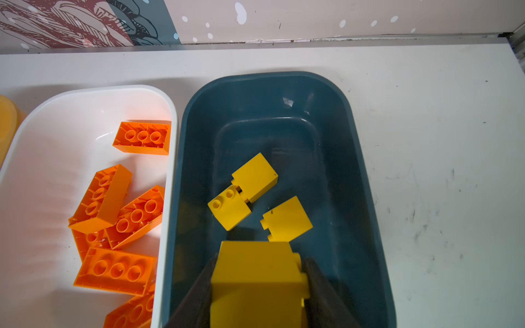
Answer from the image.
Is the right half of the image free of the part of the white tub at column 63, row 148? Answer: yes
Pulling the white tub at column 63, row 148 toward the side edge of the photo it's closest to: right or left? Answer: left
